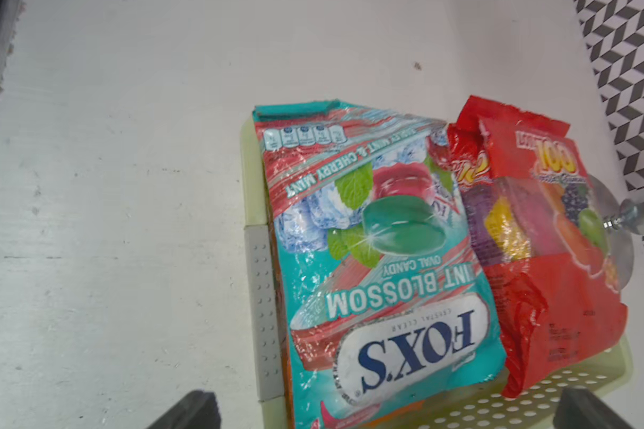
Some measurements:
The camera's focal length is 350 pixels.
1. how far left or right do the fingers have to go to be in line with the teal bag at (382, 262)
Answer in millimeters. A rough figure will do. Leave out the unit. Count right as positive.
9
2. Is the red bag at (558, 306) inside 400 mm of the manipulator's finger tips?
Yes
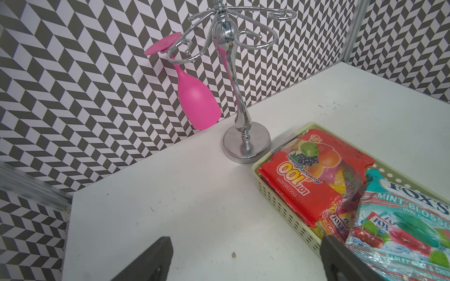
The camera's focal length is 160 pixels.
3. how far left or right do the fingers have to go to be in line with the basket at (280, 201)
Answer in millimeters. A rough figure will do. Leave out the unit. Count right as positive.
80
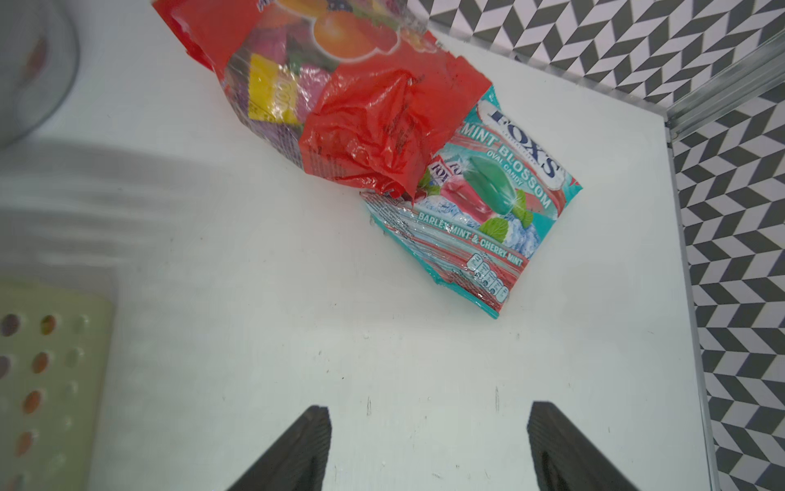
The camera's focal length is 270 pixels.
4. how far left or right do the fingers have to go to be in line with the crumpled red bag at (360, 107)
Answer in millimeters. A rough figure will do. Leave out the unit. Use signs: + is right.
-31
